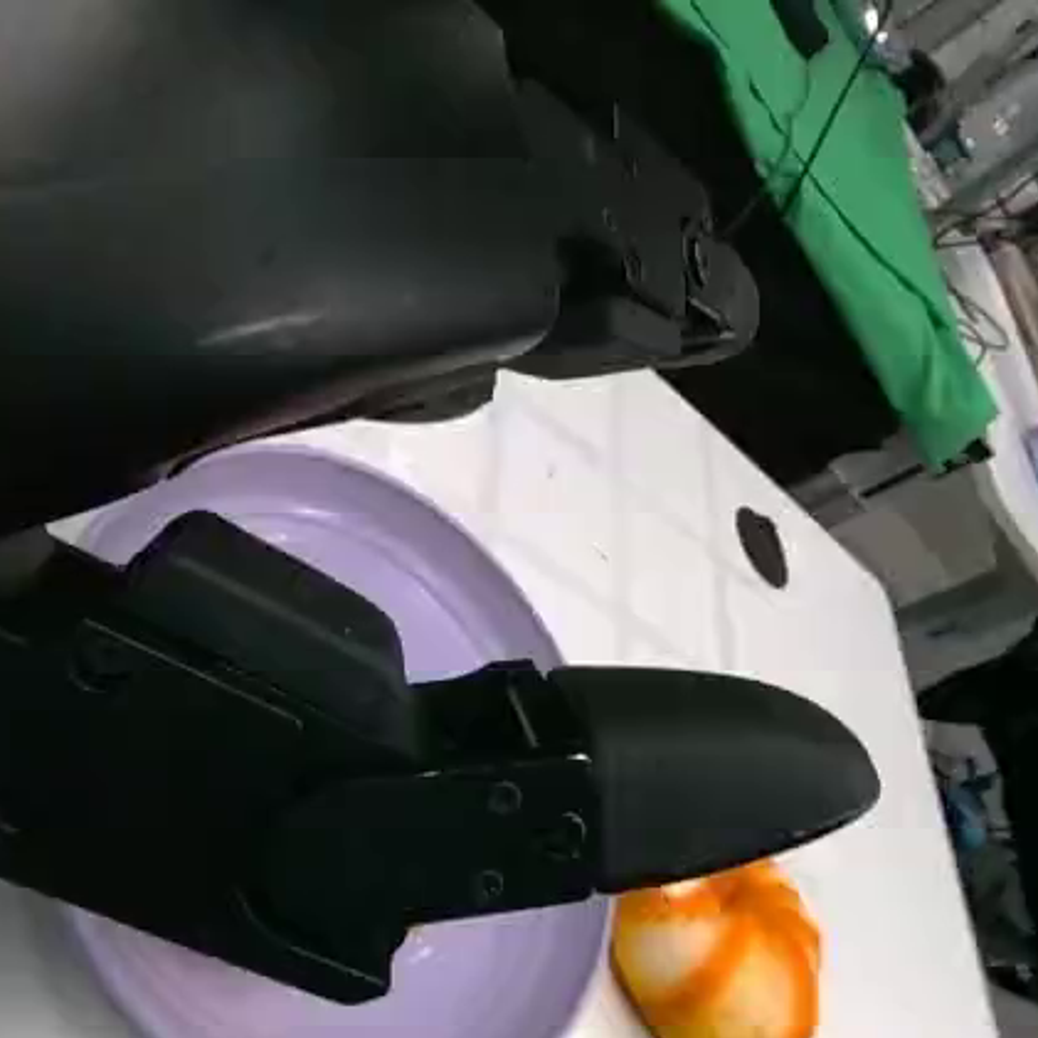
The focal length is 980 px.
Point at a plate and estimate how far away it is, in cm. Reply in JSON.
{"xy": [368, 1034], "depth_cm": 26.4}
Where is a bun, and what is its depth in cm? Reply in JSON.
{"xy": [716, 962], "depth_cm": 34.0}
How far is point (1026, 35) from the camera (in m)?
4.992
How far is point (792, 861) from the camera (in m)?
0.493
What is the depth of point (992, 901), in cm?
163.6
